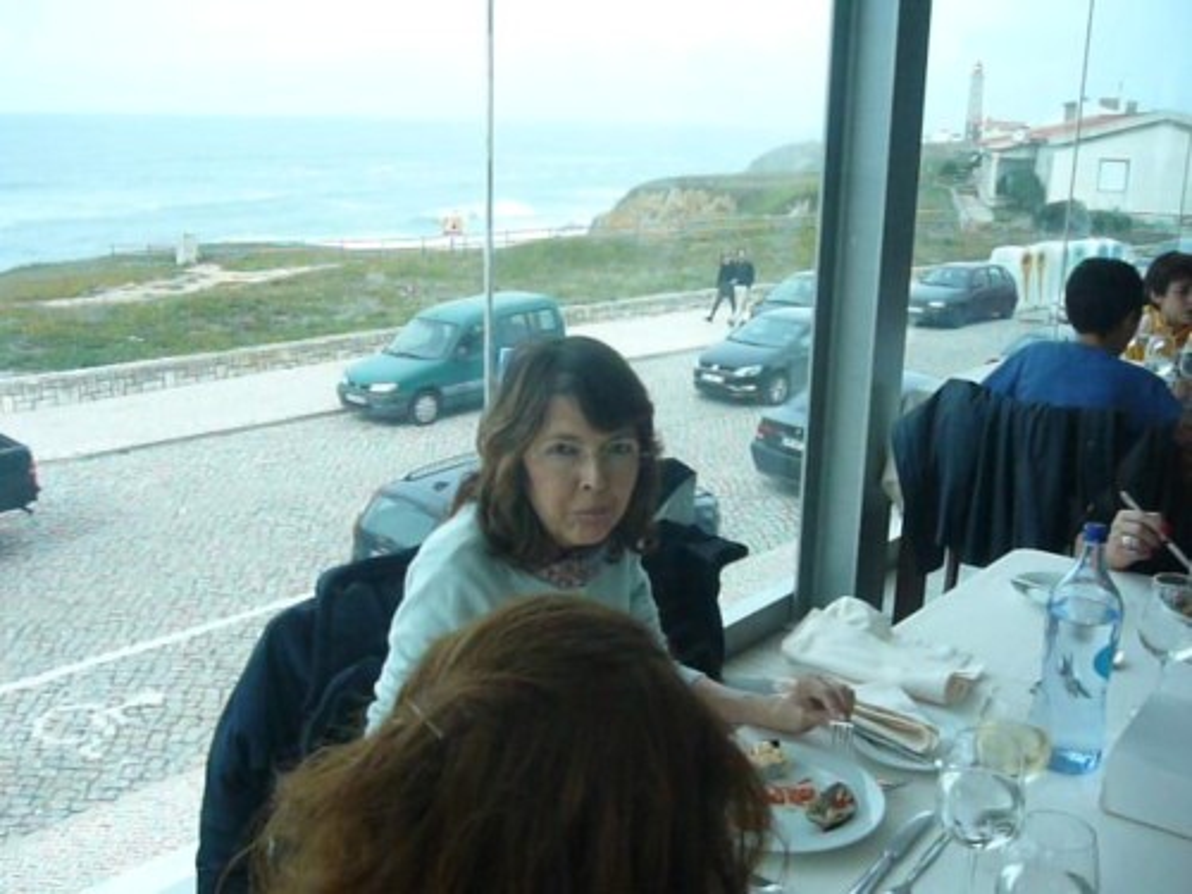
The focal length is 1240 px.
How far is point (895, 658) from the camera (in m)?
1.772
